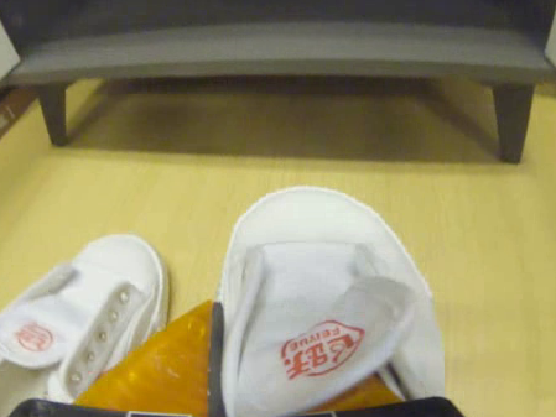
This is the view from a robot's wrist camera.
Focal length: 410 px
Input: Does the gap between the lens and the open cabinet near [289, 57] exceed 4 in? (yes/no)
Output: Yes.
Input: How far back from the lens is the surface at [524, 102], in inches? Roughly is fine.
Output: Approx. 11 in.
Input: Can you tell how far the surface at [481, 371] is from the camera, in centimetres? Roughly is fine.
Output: Approx. 22 cm.
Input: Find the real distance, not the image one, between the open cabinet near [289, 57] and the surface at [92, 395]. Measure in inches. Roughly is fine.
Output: Approx. 10 in.
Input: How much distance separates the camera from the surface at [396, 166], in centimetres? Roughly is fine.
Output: Approx. 34 cm.
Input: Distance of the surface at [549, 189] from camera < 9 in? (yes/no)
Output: No.
